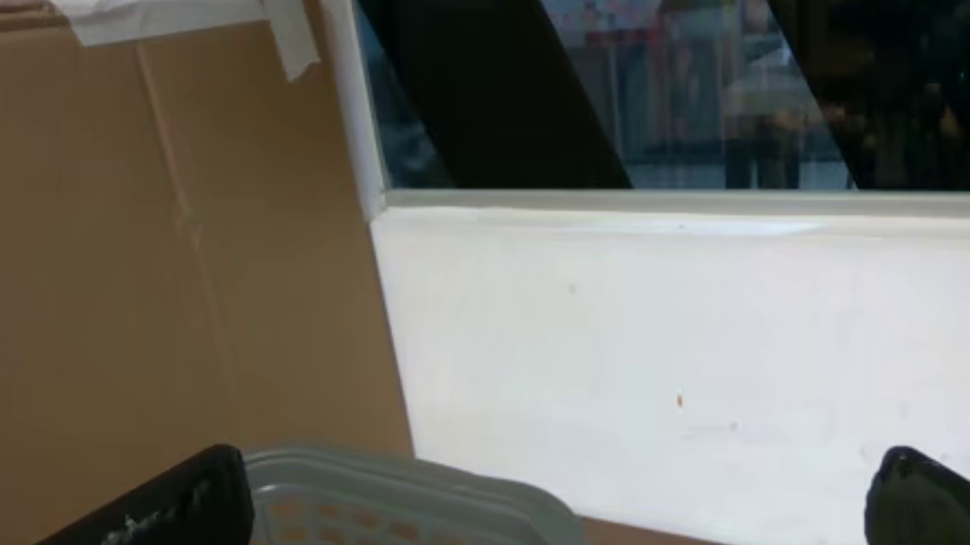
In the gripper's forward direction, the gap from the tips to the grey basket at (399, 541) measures 10.8 inches.
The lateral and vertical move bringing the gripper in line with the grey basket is 4.1 inches to the left and 13.1 inches down.
